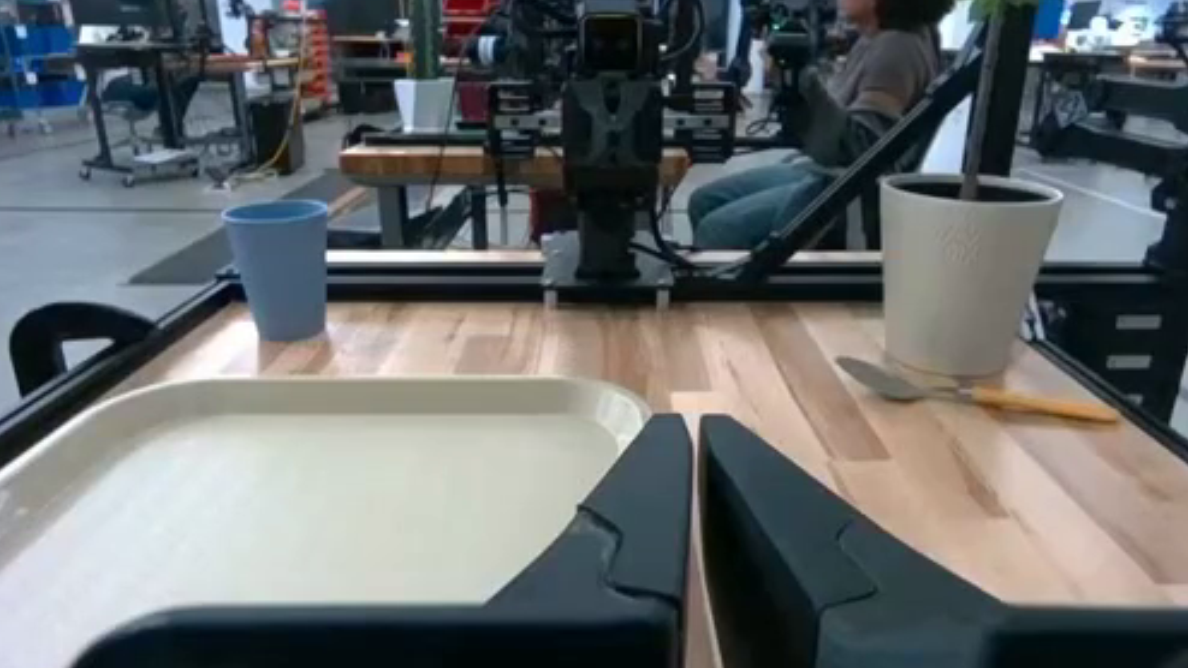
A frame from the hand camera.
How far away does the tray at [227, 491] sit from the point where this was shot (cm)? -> The depth is 44.5cm.
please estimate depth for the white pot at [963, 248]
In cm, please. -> It's roughly 56.7cm from the lens.
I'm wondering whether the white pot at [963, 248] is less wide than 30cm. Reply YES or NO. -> YES
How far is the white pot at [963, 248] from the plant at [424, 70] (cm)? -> 161.4cm or so.
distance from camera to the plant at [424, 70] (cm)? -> Close to 188.1cm.
